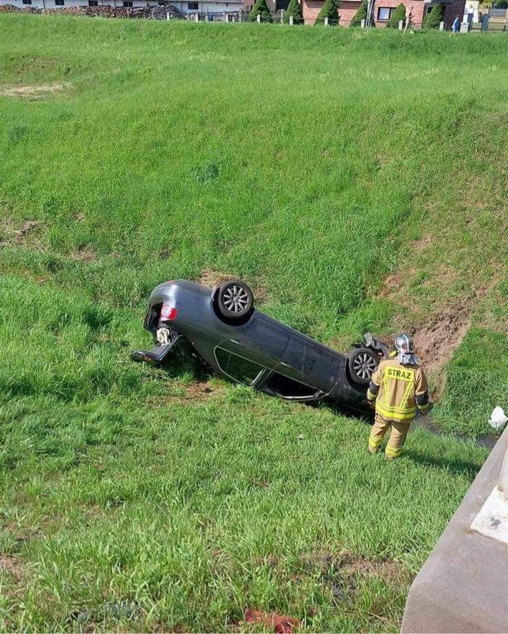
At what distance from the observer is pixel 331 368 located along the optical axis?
8.05 m

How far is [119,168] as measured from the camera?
14.3 metres

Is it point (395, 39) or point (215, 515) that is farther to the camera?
point (395, 39)

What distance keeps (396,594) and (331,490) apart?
1.83m

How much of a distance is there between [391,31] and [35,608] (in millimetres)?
28384

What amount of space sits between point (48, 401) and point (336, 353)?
3.98m

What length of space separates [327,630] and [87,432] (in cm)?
384

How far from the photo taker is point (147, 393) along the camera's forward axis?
752 cm

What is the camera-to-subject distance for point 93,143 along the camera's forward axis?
15.4m

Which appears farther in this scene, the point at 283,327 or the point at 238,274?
the point at 238,274

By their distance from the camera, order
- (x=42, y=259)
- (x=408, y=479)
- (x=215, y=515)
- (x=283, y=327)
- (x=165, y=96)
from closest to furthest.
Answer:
(x=215, y=515) < (x=408, y=479) < (x=283, y=327) < (x=42, y=259) < (x=165, y=96)

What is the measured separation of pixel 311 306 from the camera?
1087cm

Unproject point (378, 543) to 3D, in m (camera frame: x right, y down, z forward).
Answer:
(0.81, 1.48, 3.71)

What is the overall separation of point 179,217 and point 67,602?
10454 mm

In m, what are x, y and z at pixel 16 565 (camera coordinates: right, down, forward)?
(-1.50, 1.57, 3.59)

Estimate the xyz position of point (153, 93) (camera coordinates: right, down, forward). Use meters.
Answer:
(-3.21, -7.12, 18.12)

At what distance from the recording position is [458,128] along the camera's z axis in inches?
558

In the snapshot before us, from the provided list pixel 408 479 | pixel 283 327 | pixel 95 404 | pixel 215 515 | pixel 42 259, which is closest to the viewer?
pixel 215 515

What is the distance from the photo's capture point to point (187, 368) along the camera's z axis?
8391mm

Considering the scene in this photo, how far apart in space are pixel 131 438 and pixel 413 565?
3.55m

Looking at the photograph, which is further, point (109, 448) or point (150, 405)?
point (150, 405)

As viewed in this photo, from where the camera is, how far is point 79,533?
389 cm

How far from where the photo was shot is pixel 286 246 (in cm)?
1187
